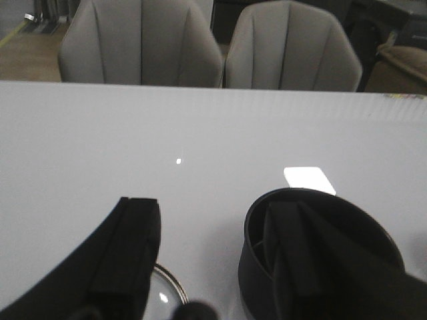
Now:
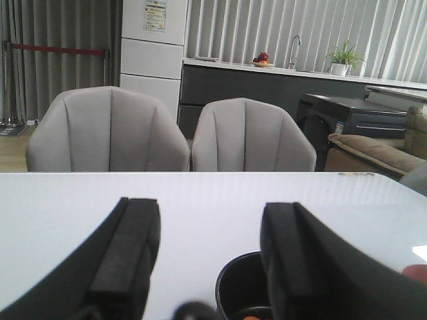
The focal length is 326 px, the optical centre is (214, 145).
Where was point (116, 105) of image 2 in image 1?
[147, 8]
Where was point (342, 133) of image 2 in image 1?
[394, 43]
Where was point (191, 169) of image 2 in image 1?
[224, 83]
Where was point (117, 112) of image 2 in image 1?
[147, 16]
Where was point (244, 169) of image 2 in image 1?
[280, 84]
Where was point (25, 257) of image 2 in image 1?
[64, 170]
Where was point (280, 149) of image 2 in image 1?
[322, 63]
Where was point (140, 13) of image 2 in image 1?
out of view
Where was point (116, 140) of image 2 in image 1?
[147, 47]
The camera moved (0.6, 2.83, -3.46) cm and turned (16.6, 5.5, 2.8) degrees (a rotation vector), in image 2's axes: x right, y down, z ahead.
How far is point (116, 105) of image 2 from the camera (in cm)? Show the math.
Match in image 1: (147, 8)
Lens distortion: small
Without the rotation = (147, 8) rotated by (-16.6, -5.5, -2.8) degrees = (115, 112)
Parallax in y = 112 − 105 = 7 px, too small to triangulate
Estimated depth ≈ 112.9 cm
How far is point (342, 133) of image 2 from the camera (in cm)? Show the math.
Match in image 1: (394, 43)
Lens distortion: small
Without the rotation = (394, 43) rotated by (-16.6, -5.5, -2.8) degrees = (345, 136)
Parallax in x = 345 − 342 = 3 px, too small to triangulate
Estimated depth ≈ 205.3 cm
